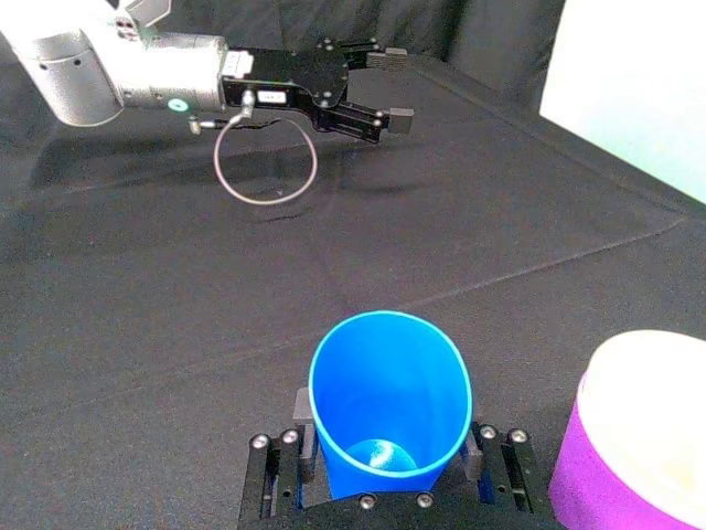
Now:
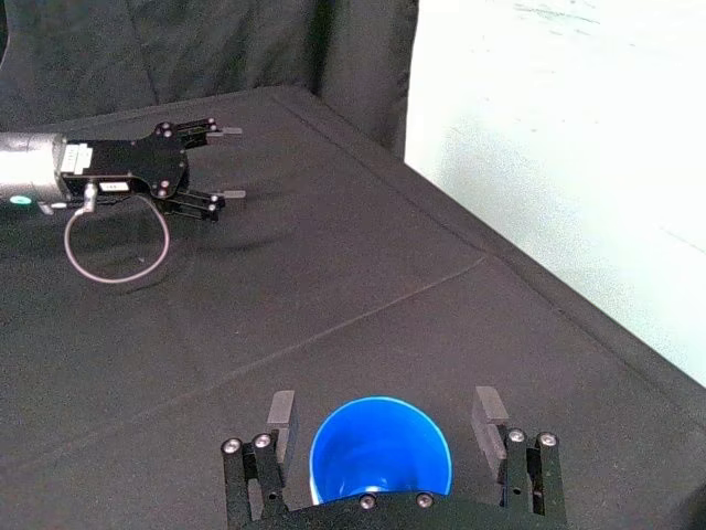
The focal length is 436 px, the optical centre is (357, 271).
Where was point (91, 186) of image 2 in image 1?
[249, 93]
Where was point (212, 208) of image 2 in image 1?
[377, 123]
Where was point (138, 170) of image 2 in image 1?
[300, 78]
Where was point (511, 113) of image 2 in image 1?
[680, 83]
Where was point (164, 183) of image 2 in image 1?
[327, 94]
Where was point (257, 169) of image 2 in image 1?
hidden
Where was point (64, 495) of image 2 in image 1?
[207, 410]
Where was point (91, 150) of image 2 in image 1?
[251, 57]
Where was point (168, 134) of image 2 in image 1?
[330, 48]
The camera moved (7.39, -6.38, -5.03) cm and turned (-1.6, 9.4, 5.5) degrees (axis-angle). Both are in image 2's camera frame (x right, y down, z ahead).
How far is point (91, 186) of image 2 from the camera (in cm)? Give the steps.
Same point in image 1: (249, 93)
Lens distortion: small
With the camera's turn undone = (249, 93) rotated by (1.6, -9.4, -5.5) degrees = (148, 83)
Disparity in y = 83 - 186 = -103 px
Pixels from centre = 83 - 271 = -188 px
Depth = (focal length * move down - pixels from centre * move ahead) / disparity = (436 * (-6.38) - (-188) * (-5.03)) / (-103) = (-2781.68 - 945.64) / (-103) = -3727.32 / (-103) = 36.2 cm
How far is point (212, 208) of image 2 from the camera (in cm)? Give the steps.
Same point in image 1: (377, 123)
Lens distortion: small
With the camera's turn undone = (377, 123) rotated by (1.6, -9.4, -5.5) degrees = (290, 110)
Disparity in y = 110 - 208 = -98 px
Pixels from centre = 110 - 271 = -161 px
Depth = (focal length * move down - pixels from centre * move ahead) / disparity = (436 * (-6.38) - (-161) * (-5.03)) / (-98) = (-2781.68 - 809.83) / (-98) = -3591.51 / (-98) = 36.6 cm
